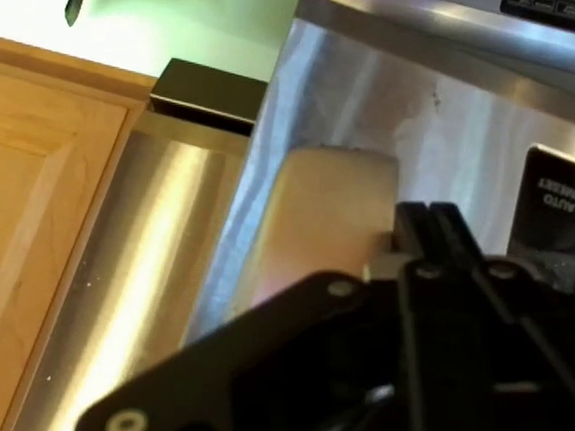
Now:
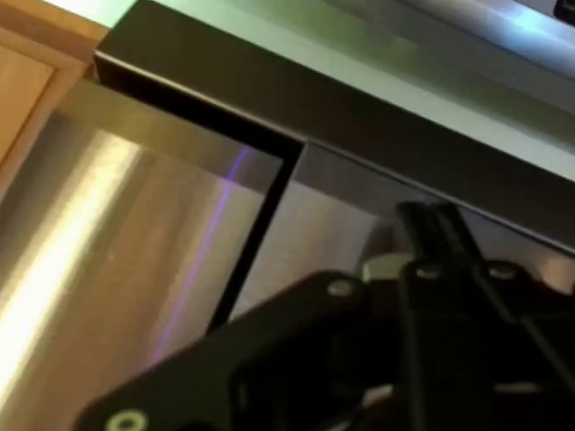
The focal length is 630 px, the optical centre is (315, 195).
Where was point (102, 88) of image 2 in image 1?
[158, 114]
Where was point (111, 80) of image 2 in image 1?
[163, 109]
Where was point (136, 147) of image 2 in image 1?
[180, 142]
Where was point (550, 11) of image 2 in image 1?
[497, 9]
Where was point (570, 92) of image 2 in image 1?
[524, 70]
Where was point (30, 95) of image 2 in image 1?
[117, 126]
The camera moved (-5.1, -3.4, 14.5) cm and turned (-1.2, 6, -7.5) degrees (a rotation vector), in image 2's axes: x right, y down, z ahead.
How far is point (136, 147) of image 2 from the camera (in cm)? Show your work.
Same point in image 1: (180, 142)
Lens distortion: small
Without the rotation = (180, 142) rotated by (1.2, -6, 7.5) degrees = (118, 105)
Parallax in y = 105 - 147 = -42 px
Pixels from centre = 105 - 195 = -90 px
Depth = (focal length * move down - pixels from centre * move ahead) / parallax = (630 * (-3.4) - (-90) * 14.5) / (-42) = (-2142 - (-1305)) / (-42) = -837 / (-42) = 19.9 cm
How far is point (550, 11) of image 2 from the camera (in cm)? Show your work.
Same point in image 1: (497, 9)
Lens distortion: small
Without the rotation = (497, 9) rotated by (1.2, -6, 7.5) degrees = (451, 20)
Parallax in x = 451 - 550 = -99 px
Pixels from centre = 451 - 315 = 136 px
Depth = (focal length * move right - pixels from centre * move ahead) / parallax = (630 * (-5.1) - 136 * 14.5) / (-99) = (-3213 - 1972) / (-99) = -5185 / (-99) = 52.4 cm
